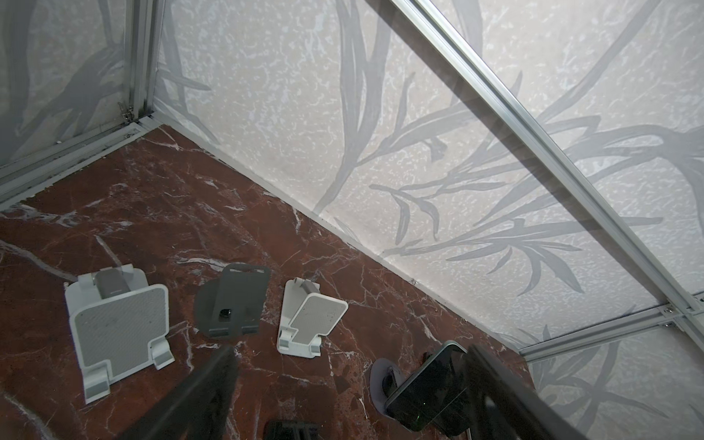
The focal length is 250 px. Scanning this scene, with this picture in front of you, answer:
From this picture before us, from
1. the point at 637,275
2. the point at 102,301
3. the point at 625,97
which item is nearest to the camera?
the point at 102,301

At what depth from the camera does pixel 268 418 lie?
309 mm

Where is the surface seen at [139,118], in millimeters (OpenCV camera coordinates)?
(-392, -175, 458)

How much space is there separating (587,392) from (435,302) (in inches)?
18.42

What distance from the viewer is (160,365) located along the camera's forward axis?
0.861 ft

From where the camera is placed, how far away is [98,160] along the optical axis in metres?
0.36

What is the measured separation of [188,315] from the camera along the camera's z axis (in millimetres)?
319

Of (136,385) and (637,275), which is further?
(637,275)

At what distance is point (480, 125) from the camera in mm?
430

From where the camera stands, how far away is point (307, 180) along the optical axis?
544 millimetres

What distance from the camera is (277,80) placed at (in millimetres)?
430

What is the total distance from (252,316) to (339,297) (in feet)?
0.63

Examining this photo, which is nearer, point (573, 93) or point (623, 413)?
point (573, 93)

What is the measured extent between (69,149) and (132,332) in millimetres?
317

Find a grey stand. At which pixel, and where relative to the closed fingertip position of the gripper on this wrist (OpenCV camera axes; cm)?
(235, 301), offset (-14.0, 4.3, 20.9)

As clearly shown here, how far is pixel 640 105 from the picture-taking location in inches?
14.95

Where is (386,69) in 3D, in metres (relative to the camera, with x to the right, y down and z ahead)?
(0.058, -0.226, 0.399)

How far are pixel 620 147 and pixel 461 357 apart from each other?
428mm
